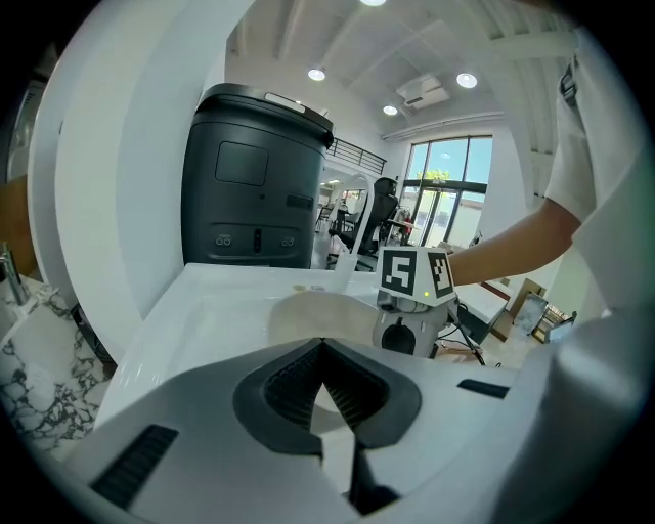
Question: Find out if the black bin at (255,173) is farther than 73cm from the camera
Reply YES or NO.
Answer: NO

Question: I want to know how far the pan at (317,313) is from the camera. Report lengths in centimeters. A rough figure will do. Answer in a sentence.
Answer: The pan at (317,313) sits about 38cm away.

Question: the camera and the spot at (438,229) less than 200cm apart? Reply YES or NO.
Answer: NO

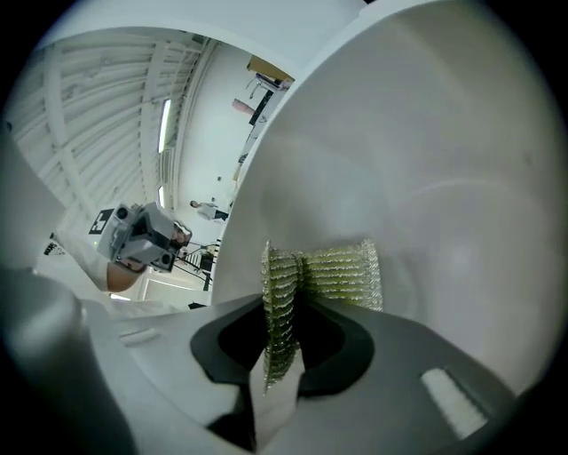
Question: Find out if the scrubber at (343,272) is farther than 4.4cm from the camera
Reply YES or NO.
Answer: YES

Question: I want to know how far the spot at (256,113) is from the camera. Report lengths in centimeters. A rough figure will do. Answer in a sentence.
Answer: The spot at (256,113) sits about 104cm away.

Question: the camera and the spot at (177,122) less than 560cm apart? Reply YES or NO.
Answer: YES

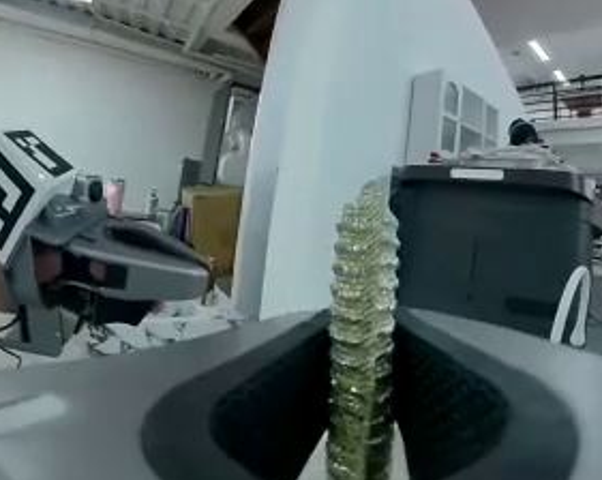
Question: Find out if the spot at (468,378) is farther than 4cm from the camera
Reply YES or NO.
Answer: YES

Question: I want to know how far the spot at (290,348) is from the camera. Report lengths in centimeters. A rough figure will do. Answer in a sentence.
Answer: The spot at (290,348) sits about 10cm away.

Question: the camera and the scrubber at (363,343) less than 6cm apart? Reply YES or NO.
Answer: NO

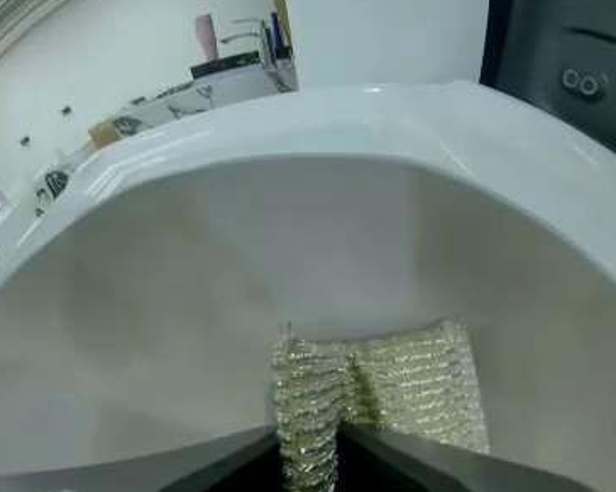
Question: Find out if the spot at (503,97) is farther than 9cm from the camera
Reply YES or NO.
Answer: YES

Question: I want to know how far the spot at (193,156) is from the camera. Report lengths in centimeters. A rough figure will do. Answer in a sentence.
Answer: The spot at (193,156) sits about 24cm away.

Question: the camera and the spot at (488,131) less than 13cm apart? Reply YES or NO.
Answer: NO

